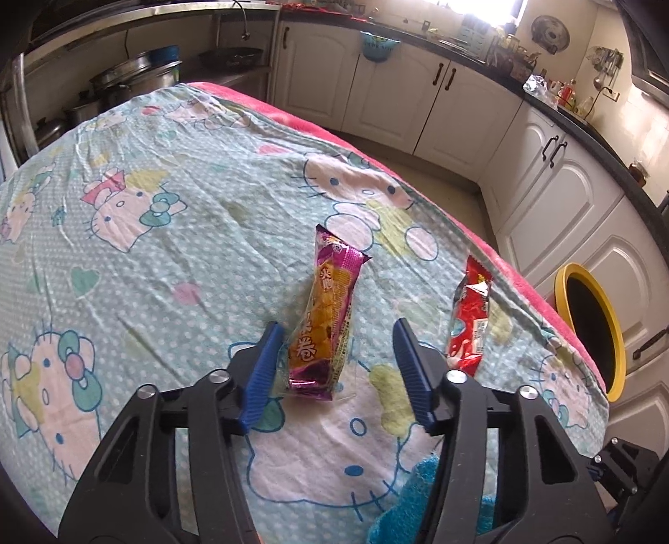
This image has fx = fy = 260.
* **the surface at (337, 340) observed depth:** 11 cm
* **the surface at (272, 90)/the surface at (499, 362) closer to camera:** The surface at (499, 362)
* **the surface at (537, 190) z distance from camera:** 72 cm
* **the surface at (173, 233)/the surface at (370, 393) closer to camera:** The surface at (370, 393)
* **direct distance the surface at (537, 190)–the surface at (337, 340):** 104 cm
